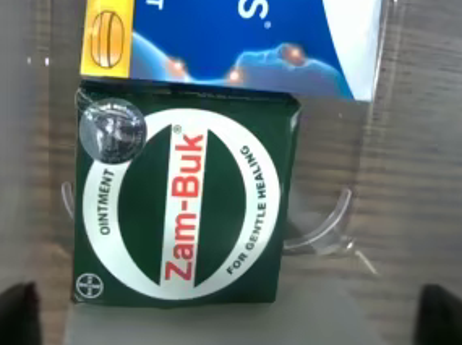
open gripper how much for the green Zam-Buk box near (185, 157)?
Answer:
59 millimetres.
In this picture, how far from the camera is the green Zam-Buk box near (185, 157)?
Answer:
143 millimetres.
